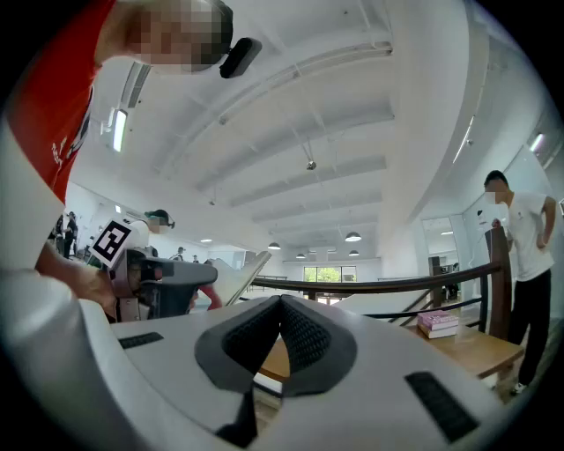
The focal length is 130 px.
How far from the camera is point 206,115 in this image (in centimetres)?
177.9

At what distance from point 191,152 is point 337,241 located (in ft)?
22.210

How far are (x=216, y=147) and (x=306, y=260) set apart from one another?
5902mm

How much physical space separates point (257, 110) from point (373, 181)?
143.51 inches

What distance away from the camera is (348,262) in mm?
6029

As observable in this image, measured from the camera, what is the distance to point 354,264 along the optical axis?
233.04 inches

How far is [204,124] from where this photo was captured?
1930mm

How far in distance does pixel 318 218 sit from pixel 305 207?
84.2 cm

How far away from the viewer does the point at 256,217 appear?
18.503 feet

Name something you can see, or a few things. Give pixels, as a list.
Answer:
- wooden table [480, 348]
- white shirt [529, 256]

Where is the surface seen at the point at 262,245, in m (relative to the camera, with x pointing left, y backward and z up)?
(0.971, -6.144, -0.918)

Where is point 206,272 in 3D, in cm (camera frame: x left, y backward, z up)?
(11.9, -18.5, -7.3)

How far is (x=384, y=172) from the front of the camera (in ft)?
10.160

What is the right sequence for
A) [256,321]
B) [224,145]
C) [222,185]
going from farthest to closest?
[222,185] > [224,145] > [256,321]

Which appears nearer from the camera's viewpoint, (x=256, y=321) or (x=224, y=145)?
(x=256, y=321)

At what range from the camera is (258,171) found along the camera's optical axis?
349.9 centimetres

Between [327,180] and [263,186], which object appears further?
[263,186]

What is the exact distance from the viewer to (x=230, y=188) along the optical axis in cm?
413.9
